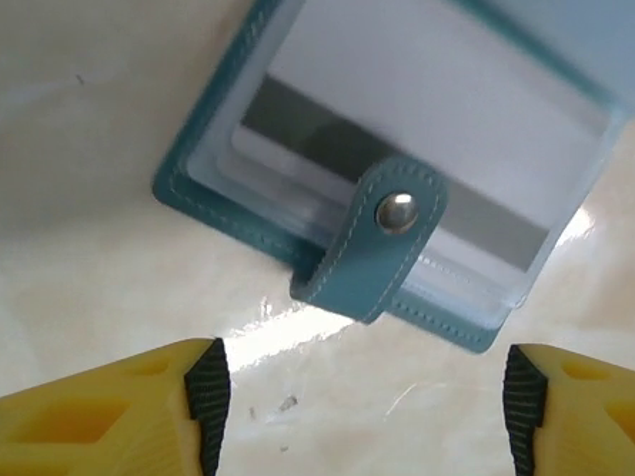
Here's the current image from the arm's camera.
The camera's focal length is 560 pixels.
1. does the gripper need to shift right to line up with the white card at (x=415, y=103)
Yes
2. In a straight line, how far is the snap strap at (x=380, y=231) from the fingertips (centimeters)? Number only.
3.6
3. How far does the TCP still need to travel forward to reach the level of the white card at (x=415, y=103) (centimeters)? Number only.
6.0
